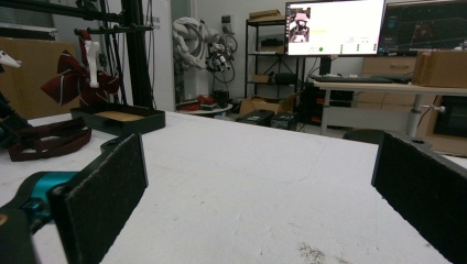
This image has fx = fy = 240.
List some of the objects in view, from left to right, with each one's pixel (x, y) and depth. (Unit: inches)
1. cardboard box: [22, 85], 54.2 in
2. dark red bow tie: [73, 80], 20.0 in
3. black tray: [113, 119], 16.4 in
4. white desk: [217, 191], 9.9 in
5. cardboard box: [256, 102], 108.3 in
6. cardboard box: [256, 78], 124.3 in
7. cardboard box: [275, 12], 107.0 in
8. cardboard box: [279, 50], 118.5 in
9. black metal shelf: [301, 61], 119.7 in
10. black keyboard: [319, 78], 58.4 in
11. computer monitor: [349, 28], 60.8 in
12. white desk: [350, 118], 69.0 in
13. black keyboard: [395, 78], 56.5 in
14. computer monitor: [408, 29], 58.4 in
15. cardboard box: [444, 68], 46.4 in

